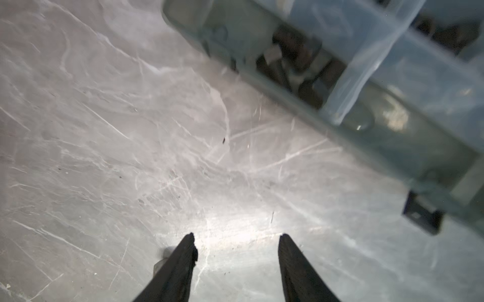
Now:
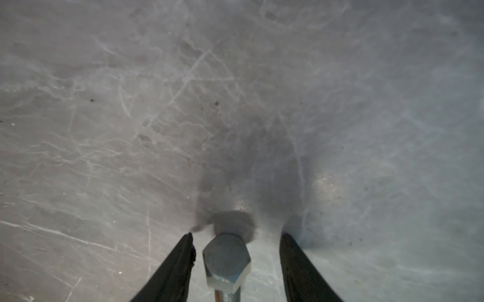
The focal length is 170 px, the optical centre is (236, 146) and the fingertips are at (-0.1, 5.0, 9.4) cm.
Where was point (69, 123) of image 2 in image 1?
[102, 183]
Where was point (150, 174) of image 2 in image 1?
[138, 218]
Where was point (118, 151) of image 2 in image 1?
[124, 203]
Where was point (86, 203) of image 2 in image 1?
[92, 225]
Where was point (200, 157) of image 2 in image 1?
[165, 217]
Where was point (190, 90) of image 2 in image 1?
[169, 188]
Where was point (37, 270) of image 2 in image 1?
[28, 263]
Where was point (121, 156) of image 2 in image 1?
[125, 206]
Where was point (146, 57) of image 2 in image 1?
[154, 169]
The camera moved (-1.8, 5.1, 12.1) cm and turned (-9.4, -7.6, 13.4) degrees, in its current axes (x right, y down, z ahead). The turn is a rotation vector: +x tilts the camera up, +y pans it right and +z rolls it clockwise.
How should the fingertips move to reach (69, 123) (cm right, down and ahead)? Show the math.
Match in image 1: (102, 183)
Lens distortion: small
Without the rotation = (102, 183) rotated by (9.4, 7.6, -13.4) degrees = (146, 177)
Parallax in x = 146 - 69 = 77 px
Pixels from centre = 146 - 236 = -90 px
Depth = (focal length * move right - pixels from centre * move ahead) / parallax = (170 * (-1.8) - (-90) * 12.1) / 77 = (-306 - (-1089)) / 77 = 783 / 77 = 10.2 cm
Right of the camera = (x - centre x) * depth / focal length = (69 - 236) * 10.2 / 170 = -10.0 cm
Down from the camera = (y - centre y) * depth / focal length = (123 - 146) * 10.2 / 170 = -1.4 cm
From the fingertips = (right, down, depth) - fingertips = (-10.0, -1.4, 10.2) - (-0.1, 5.0, 9.4) = (-9.9, -6.4, 0.8) cm
Between the fingers? no
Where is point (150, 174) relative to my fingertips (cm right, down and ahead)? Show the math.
Match in image 1: (138, 218)
Lens distortion: small
Without the rotation = (138, 218) rotated by (9.4, 7.6, -13.4) degrees = (184, 200)
Parallax in x = 184 - 150 = 34 px
Pixels from centre = 184 - 236 = -52 px
Depth = (focal length * move right - pixels from centre * move ahead) / parallax = (170 * (-1.8) - (-52) * 12.1) / 34 = (-306 - (-629.2)) / 34 = 323.2 / 34 = 9.5 cm
Right of the camera: about -4.8 cm
Down from the camera: about 1.4 cm
From the fingertips = (right, down, depth) - fingertips = (-4.8, 1.4, 9.5) - (-0.1, 5.0, 9.4) = (-4.7, -3.6, 0.1) cm
Between the fingers? no
